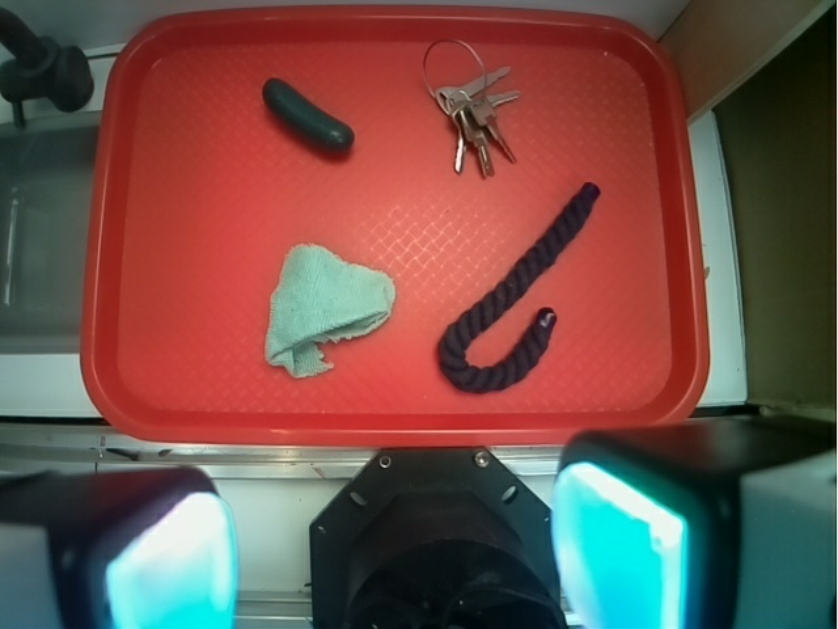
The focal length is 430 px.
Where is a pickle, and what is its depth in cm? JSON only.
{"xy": [307, 115], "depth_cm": 29.6}
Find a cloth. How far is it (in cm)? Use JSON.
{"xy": [325, 309], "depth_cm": 28.4}
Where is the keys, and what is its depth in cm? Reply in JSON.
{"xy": [474, 112], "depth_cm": 31.1}
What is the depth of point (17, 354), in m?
0.306
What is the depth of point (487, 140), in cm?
31.4
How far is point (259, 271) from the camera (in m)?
0.304
